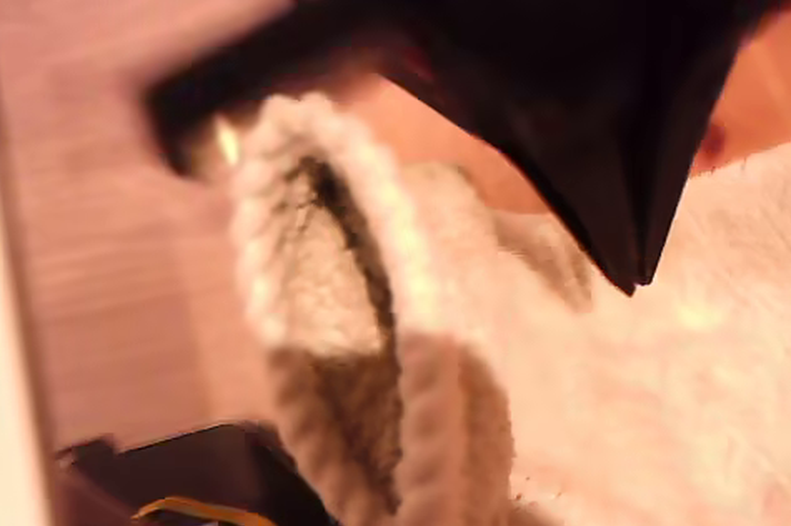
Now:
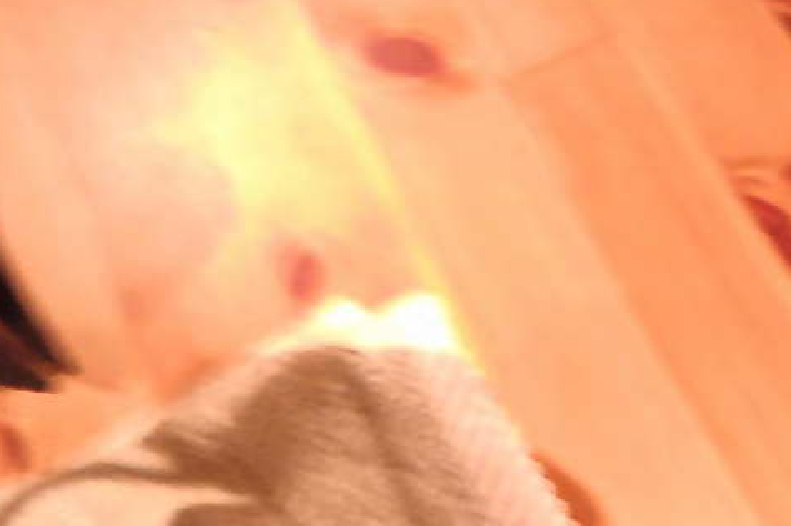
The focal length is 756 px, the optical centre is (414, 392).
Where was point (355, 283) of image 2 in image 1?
[758, 154]
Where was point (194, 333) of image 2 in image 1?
hidden
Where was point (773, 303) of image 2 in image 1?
out of view
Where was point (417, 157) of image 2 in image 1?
out of view
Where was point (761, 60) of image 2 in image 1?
out of view
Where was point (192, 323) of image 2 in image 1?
hidden
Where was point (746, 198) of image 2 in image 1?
out of view
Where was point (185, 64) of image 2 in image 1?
out of view
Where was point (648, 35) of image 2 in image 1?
out of view
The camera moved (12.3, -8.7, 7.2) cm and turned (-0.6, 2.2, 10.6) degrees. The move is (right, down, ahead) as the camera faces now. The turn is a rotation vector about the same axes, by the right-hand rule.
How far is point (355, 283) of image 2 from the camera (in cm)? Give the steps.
In image 1: (758, 154)
Lens distortion: small
With the camera's turn undone = (758, 154) rotated by (0.6, -2.2, -10.6) degrees = (675, 93)
Shift in x = 675 - 355 = 320 px
Pixels from centre = 675 - 414 = 261 px
Depth = (focal length * move right - pixels from centre * move ahead) / shift = (756 * 12.3 - 261 * 7.2) / 320 = (9298.8 - 1879.2) / 320 = 7419.6 / 320 = 23.2 cm
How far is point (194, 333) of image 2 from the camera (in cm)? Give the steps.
In image 1: hidden, so can't triangulate
Depth: about 23.1 cm
